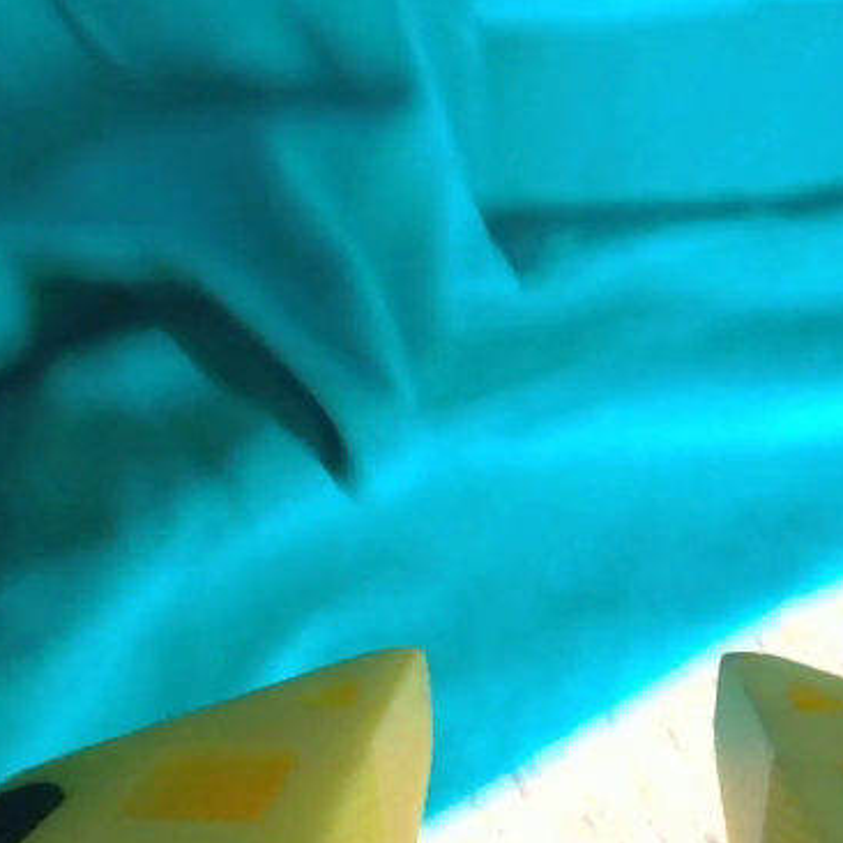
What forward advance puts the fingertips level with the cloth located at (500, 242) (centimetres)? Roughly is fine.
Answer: ~9 centimetres.
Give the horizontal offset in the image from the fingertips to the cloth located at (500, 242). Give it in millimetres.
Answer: Left 13 millimetres.
